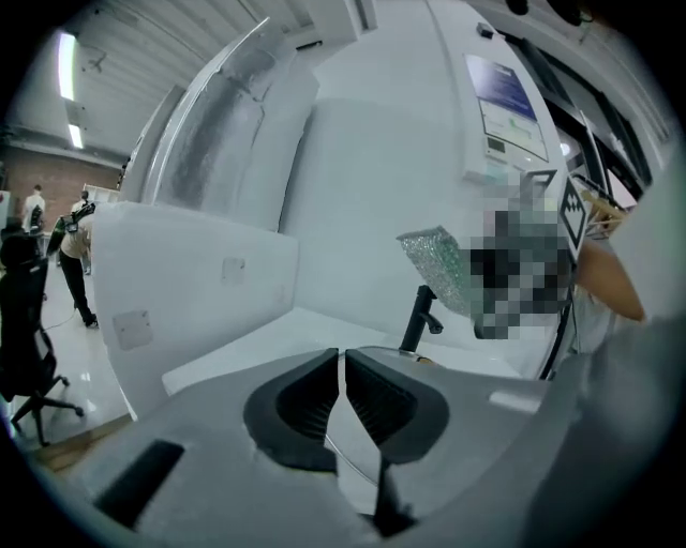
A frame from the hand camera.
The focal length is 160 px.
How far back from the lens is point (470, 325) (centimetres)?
40.4
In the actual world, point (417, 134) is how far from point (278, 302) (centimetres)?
73.1
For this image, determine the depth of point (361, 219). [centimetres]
48.8
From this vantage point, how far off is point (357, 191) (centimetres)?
49.0
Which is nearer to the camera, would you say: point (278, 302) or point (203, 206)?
point (203, 206)
